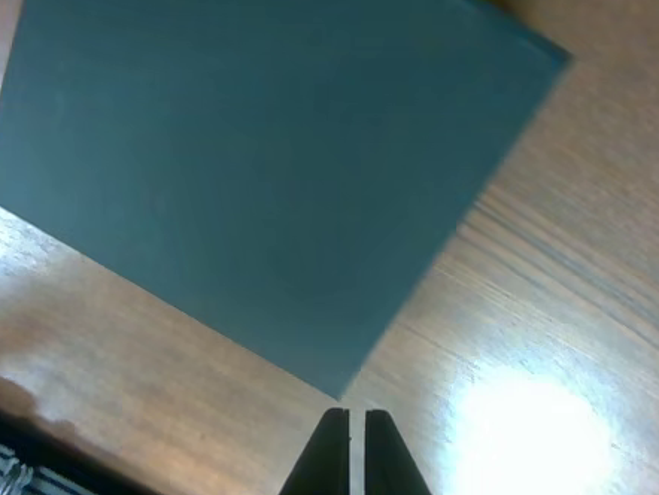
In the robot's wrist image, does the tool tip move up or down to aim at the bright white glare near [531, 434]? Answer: Should be down.
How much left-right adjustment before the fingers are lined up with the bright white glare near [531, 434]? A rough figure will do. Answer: Just about 5in right.
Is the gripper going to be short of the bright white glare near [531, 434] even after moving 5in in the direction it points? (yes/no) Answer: yes
